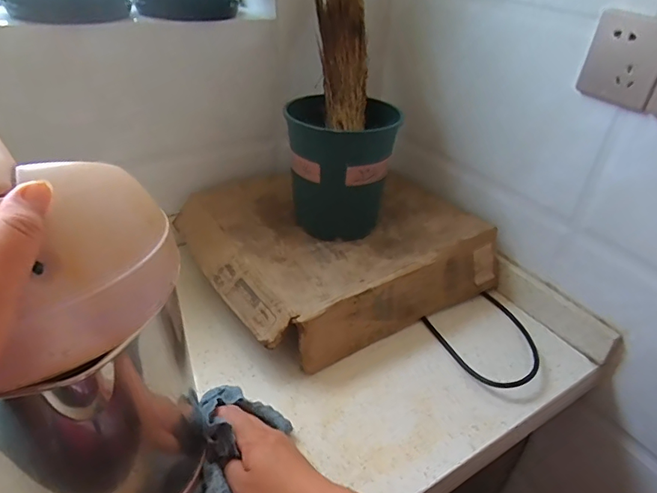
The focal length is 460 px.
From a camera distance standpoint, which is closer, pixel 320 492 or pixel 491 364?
pixel 320 492

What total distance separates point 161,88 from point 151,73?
24 mm

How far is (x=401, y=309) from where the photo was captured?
627 millimetres

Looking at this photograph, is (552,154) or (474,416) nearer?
(474,416)

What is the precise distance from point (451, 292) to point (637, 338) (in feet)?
0.769

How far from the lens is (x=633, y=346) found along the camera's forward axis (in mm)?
569

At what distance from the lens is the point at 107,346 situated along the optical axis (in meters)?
0.269

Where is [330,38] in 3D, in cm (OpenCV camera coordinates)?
(0.3, -29.5, 65.7)

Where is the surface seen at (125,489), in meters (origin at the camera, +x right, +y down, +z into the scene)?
(-0.167, 0.199, 0.380)

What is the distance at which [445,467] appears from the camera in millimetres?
482

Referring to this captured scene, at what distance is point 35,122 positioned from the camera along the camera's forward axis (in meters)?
0.606

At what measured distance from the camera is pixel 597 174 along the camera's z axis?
557 millimetres

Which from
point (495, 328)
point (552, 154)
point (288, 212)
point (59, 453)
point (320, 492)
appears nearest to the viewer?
point (59, 453)

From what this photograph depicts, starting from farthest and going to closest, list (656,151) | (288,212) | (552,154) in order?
(288,212), (552,154), (656,151)

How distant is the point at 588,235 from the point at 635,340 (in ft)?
0.467

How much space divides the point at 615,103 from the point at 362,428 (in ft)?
1.541

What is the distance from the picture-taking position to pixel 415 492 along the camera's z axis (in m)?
0.459

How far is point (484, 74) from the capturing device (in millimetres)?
652

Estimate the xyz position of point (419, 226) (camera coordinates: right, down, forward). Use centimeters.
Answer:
(14.2, -3.1, 71.4)

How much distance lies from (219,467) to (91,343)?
22.3cm

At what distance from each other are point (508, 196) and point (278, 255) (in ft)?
1.155

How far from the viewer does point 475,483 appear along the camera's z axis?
2.706 ft
